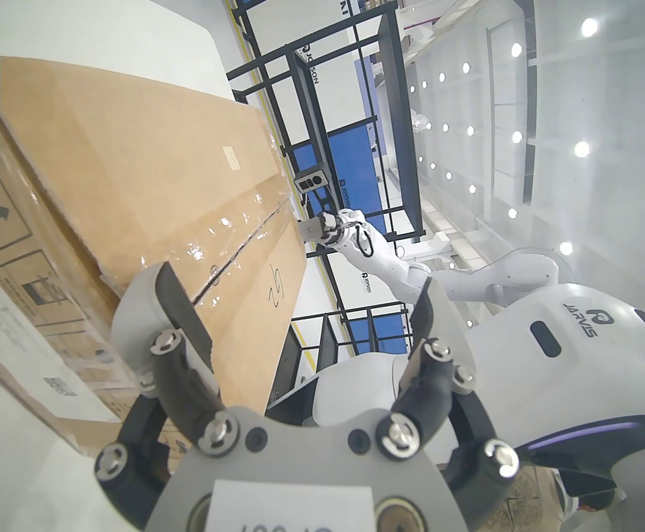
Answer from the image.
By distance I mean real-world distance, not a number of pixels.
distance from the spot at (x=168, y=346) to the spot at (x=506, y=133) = 19.8 feet.
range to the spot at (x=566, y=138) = 11.5 feet.
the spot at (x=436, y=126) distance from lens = 16.3 feet.
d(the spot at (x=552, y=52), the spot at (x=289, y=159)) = 15.4 feet.
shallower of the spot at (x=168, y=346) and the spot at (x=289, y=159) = The spot at (x=168, y=346).
